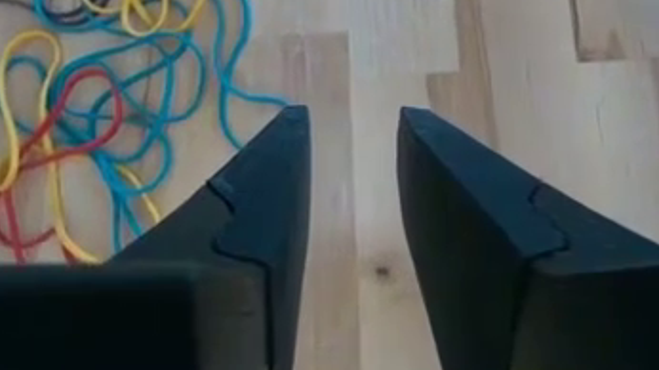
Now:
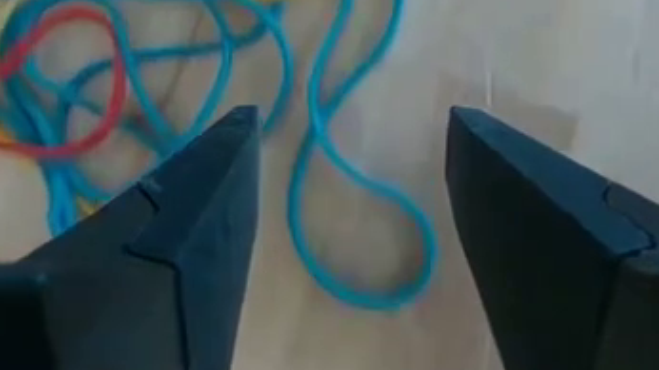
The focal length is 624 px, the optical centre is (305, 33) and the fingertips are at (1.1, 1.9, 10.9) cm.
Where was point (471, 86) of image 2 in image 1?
[294, 36]
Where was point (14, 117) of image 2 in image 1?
[66, 138]
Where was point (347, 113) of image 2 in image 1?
[237, 71]
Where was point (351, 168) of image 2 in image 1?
[245, 95]
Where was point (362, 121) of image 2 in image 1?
[245, 71]
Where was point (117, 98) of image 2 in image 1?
[119, 108]
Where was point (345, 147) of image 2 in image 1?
[240, 87]
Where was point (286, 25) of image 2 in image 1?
[195, 39]
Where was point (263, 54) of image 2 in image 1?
[188, 58]
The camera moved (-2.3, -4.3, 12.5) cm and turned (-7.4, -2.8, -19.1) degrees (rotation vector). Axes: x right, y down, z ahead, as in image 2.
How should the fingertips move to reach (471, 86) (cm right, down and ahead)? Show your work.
Match in image 1: (294, 36)
Lens distortion: small
Without the rotation = (294, 36) rotated by (7.4, 2.8, 19.1) degrees = (337, -42)
Disparity in x = 337 - 471 = -134 px
Pixels from centre = 337 - 305 = 32 px
Depth = (focal length * move right - pixels from centre * move ahead) / disparity = (624 * (-2.3) - 32 * 12.5) / (-134) = (-1435.2 - 400) / (-134) = -1835.2 / (-134) = 13.7 cm
Right of the camera = (x - centre x) * depth / focal length = (471 - 305) * 13.7 / 624 = 3.6 cm
Down from the camera = (y - centre y) * depth / focal length = (86 - 33) * 13.7 / 624 = 1.2 cm
Offset = (right, down, depth) - fingertips = (3.6, 1.2, 13.7) - (1.1, 1.9, 10.9) = (2.5, -0.7, 2.8) cm
Between the fingers? no
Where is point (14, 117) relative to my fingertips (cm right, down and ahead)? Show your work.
Match in image 1: (66, 138)
Lens distortion: small
Without the rotation = (66, 138) rotated by (7.4, 2.8, 19.1) degrees = (94, -20)
Disparity in y = -20 - 117 = -137 px
Pixels from centre = -20 - 33 = -53 px
Depth = (focal length * move down - pixels from centre * move ahead) / disparity = (624 * (-4.3) - (-53) * 12.5) / (-137) = (-2683.2 - (-662.5)) / (-137) = -2020.7 / (-137) = 14.7 cm
Right of the camera = (x - centre x) * depth / focal length = (14 - 305) * 14.7 / 624 = -6.9 cm
Down from the camera = (y - centre y) * depth / focal length = (117 - 33) * 14.7 / 624 = 2.0 cm
Offset = (right, down, depth) - fingertips = (-6.9, 2.0, 14.7) - (1.1, 1.9, 10.9) = (-8.0, 0.1, 3.8) cm
Between the fingers? no
